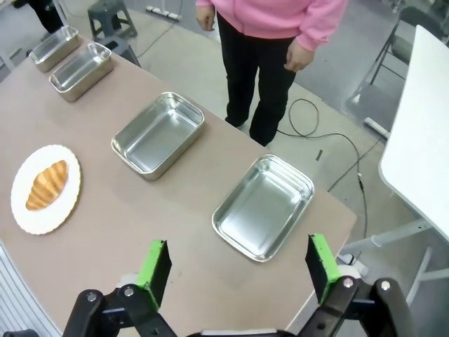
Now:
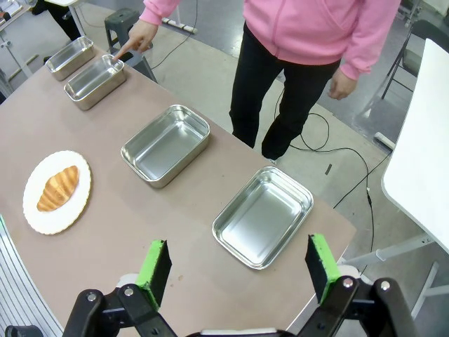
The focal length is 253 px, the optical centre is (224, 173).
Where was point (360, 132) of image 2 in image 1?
[350, 117]
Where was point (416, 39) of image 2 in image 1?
[405, 26]
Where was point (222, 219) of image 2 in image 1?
[221, 210]
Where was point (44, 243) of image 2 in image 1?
[35, 244]
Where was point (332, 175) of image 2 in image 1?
[323, 161]
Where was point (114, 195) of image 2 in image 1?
[106, 189]
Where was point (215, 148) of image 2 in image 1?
[209, 136]
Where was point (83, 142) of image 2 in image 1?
[70, 135]
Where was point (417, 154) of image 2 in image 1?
[413, 140]
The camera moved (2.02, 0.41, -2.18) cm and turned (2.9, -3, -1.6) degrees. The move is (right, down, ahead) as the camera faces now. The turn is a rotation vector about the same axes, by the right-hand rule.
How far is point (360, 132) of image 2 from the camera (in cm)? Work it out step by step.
Same point in image 1: (350, 117)
Lens distortion: too large to triangulate
Estimated depth ≈ 169.2 cm
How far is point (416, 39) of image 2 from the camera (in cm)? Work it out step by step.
Same point in image 1: (405, 26)
Lens distortion: too large to triangulate
Estimated depth ≈ 243.2 cm
